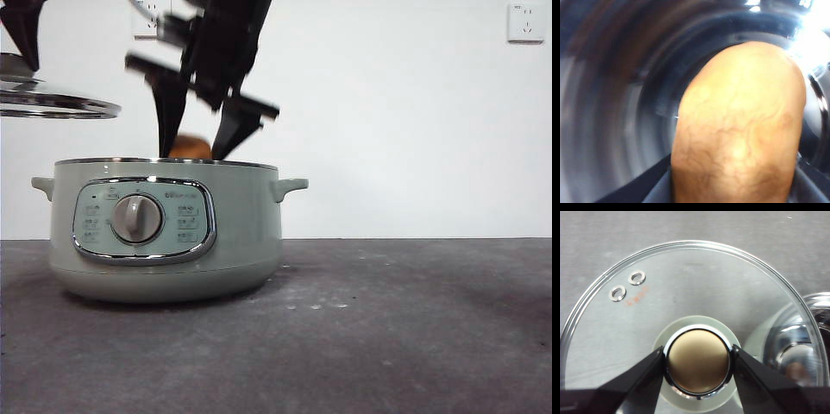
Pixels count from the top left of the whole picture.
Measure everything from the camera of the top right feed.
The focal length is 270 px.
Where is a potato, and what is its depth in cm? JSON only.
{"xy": [737, 143], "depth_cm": 9.8}
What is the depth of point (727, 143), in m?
0.10
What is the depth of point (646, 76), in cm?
20.3
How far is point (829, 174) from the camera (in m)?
0.20
